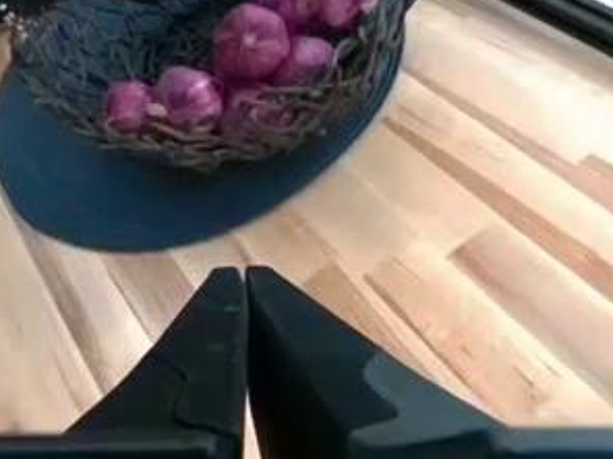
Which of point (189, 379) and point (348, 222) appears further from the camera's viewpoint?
point (348, 222)

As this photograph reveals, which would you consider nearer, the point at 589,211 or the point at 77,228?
the point at 589,211

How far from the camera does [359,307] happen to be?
1.376ft

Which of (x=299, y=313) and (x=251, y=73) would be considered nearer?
(x=299, y=313)

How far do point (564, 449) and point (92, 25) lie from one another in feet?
1.794

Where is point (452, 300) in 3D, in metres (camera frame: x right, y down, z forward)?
(0.081, 0.040, 0.411)

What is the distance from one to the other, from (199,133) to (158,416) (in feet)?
1.225

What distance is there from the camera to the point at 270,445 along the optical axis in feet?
0.292

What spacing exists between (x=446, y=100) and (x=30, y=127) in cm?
34.3

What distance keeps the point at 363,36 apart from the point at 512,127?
0.395ft

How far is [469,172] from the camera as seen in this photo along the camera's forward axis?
1.488 feet

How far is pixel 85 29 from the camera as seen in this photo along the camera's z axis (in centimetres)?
51.1

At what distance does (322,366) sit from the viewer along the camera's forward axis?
0.073m

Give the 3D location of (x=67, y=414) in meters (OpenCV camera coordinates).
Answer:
(-0.152, 0.118, 0.416)

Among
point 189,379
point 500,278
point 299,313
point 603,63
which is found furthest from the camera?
point 603,63

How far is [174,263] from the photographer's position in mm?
459

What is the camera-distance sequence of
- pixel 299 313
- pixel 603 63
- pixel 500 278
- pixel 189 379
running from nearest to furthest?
pixel 189 379 → pixel 299 313 → pixel 500 278 → pixel 603 63

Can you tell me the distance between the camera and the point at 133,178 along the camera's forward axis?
1.636 feet

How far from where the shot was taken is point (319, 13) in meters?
0.438

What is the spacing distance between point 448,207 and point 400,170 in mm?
42

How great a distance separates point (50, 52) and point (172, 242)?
17.1cm

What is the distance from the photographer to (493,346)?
0.394m

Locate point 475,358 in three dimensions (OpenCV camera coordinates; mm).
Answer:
(89, 69, 392)
